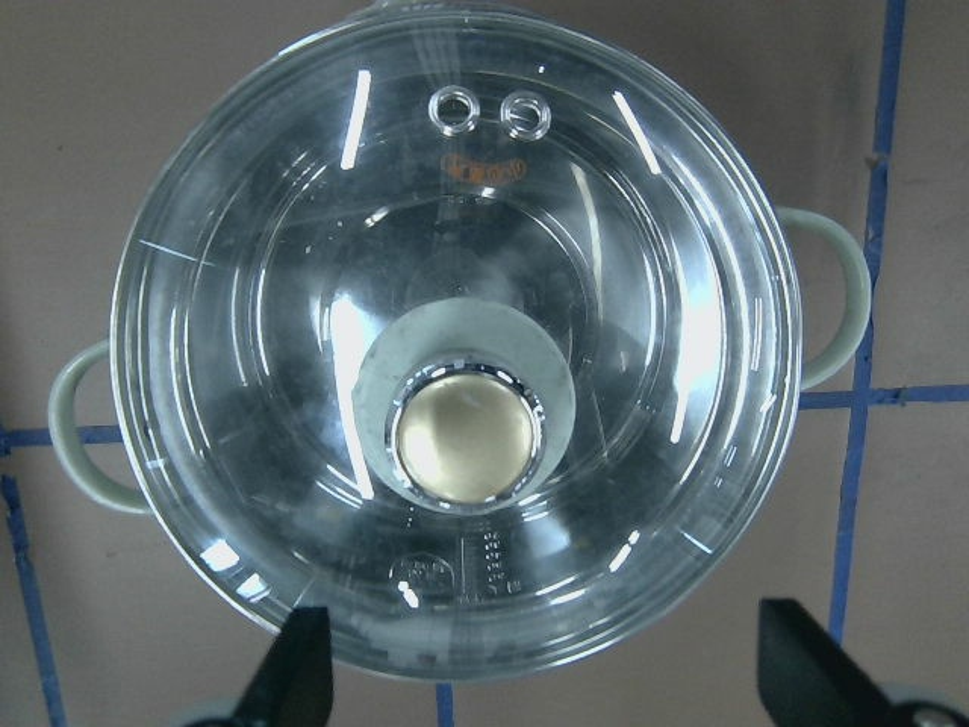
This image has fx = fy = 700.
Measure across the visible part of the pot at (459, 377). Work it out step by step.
Physical size ≈ 24.0 cm
Opposite edges: (165, 169), (746, 522)
Size in pixels = √((746 − 165)² + (522 − 169)²) = 680 px
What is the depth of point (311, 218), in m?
0.283
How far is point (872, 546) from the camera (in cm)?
42.7
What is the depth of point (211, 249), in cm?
25.4
